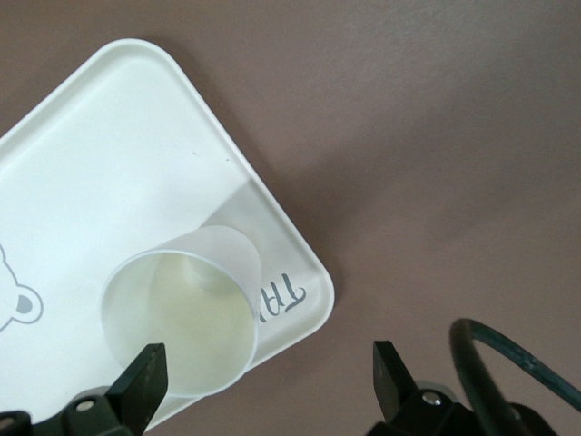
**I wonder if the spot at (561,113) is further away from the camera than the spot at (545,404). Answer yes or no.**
no

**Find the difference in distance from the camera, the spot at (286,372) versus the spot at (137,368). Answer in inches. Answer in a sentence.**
Measured from the camera, the spot at (286,372) sits behind the spot at (137,368) by 5.3 in.

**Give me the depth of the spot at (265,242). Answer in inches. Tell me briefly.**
The depth of the spot at (265,242) is 9.3 in.

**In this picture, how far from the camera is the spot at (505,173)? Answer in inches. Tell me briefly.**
The depth at the spot at (505,173) is 8.6 in.

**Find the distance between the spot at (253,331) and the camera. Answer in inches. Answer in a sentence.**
The distance between the lens and the spot at (253,331) is 6.3 in.

